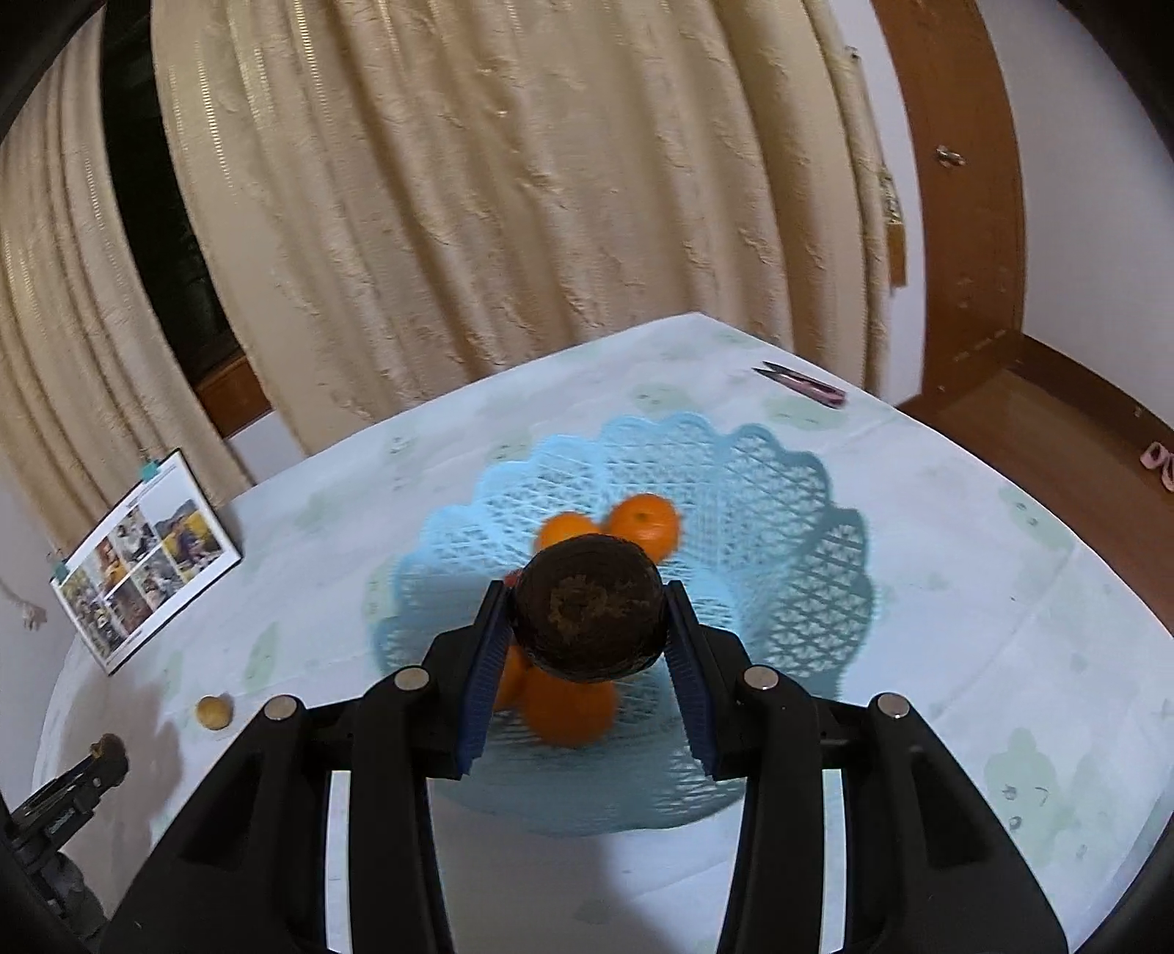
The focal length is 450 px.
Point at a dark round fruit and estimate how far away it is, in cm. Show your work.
Location: (588, 613)
Edge pixels: (513, 614), (665, 603)
Apparent span = √((665 - 513)² + (614 - 603)²) = 152 px
Real span ≈ 3.8 cm
Depth = focal length · real span / apparent span = 450 · 3.8 / 152 = 11.2 cm
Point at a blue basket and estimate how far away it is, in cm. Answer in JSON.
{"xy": [793, 500], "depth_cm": 19.4}
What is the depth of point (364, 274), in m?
0.508
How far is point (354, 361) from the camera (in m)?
0.625
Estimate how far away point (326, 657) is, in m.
0.247
